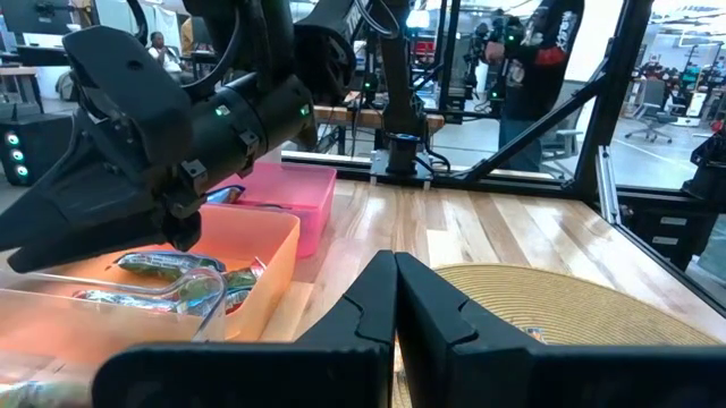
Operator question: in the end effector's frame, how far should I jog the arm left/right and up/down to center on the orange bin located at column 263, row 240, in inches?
5.2 in left; 5.1 in down.
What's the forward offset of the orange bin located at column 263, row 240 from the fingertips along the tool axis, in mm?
Roughly 298 mm.
